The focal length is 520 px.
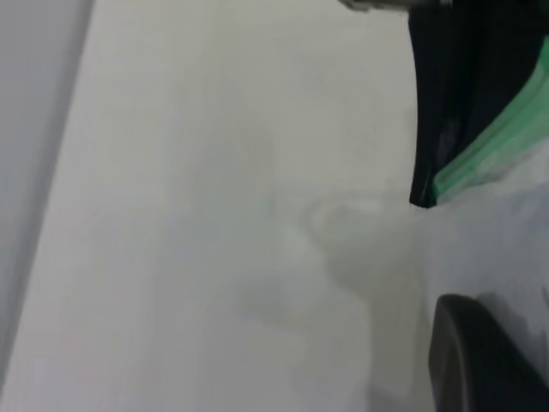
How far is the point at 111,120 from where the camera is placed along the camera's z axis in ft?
1.713

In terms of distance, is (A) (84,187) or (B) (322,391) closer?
(B) (322,391)

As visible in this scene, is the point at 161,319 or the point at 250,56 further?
the point at 250,56

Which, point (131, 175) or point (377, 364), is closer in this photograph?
point (377, 364)

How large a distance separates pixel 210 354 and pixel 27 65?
34.5 centimetres

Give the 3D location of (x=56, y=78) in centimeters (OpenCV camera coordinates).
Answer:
(-23.3, -13.9, 55.1)

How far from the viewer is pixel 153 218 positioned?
44.9 centimetres

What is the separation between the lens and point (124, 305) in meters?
0.406

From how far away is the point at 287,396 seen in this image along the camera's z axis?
35.1 cm

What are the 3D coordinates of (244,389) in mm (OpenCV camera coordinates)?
(-25, 120, 358)

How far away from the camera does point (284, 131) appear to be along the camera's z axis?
483 mm

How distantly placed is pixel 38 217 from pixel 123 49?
21.9cm

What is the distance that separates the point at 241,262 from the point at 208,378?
0.302 feet

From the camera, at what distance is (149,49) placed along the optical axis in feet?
1.880

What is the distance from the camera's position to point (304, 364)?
36.1 cm

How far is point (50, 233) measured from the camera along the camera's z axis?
0.456 meters

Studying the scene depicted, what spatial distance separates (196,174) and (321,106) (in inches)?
5.25

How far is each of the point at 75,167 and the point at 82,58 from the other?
0.511 feet

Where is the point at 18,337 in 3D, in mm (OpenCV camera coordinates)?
(-200, 96, 406)

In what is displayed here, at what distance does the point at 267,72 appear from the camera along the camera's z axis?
52.9 centimetres

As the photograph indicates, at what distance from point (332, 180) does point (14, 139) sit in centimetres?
29.3
